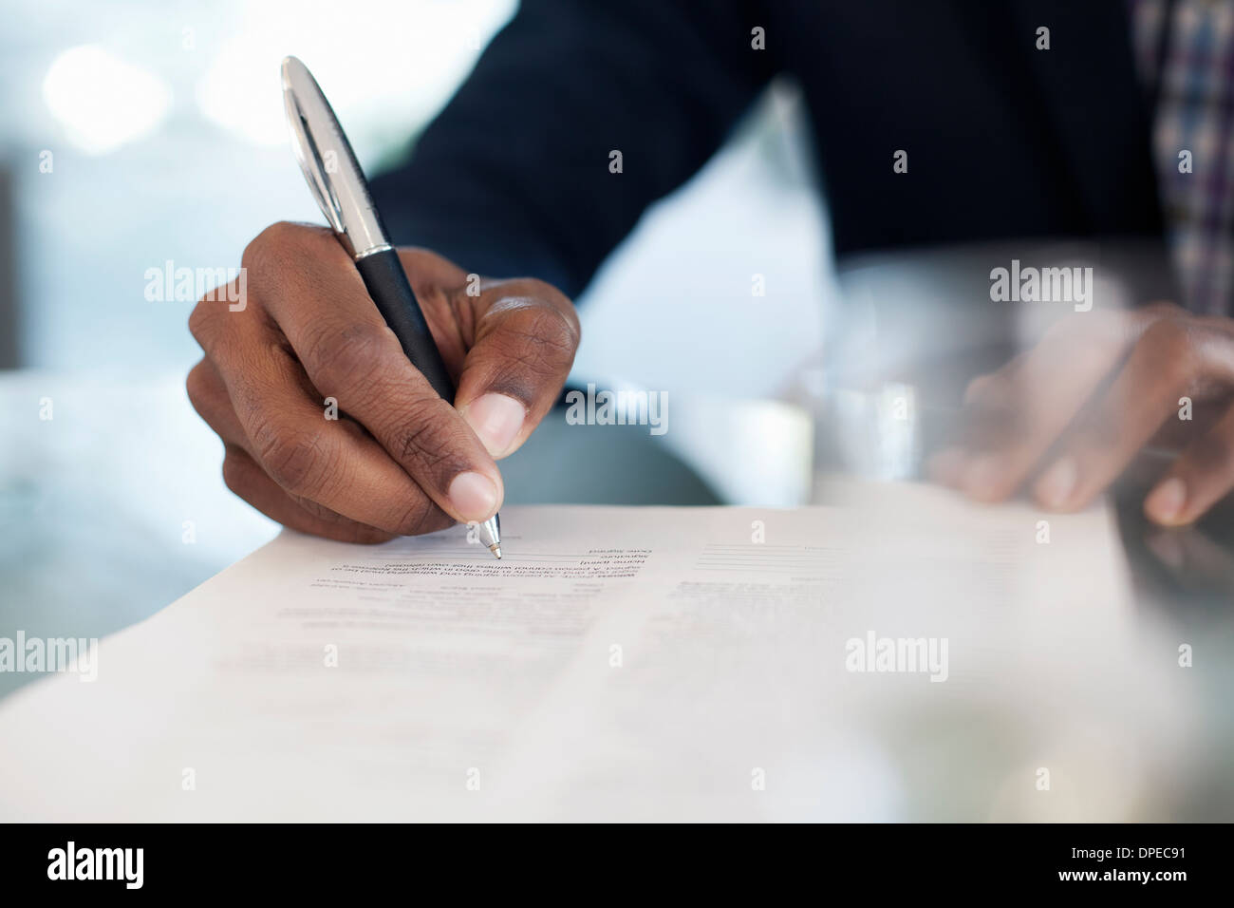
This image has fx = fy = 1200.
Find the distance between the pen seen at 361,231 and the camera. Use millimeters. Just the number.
295

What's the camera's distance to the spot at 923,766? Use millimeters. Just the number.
209

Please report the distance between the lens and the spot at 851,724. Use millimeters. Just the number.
217

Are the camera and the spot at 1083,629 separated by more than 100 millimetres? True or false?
true

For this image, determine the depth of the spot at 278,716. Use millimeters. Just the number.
221

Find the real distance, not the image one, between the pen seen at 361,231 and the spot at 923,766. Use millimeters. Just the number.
181

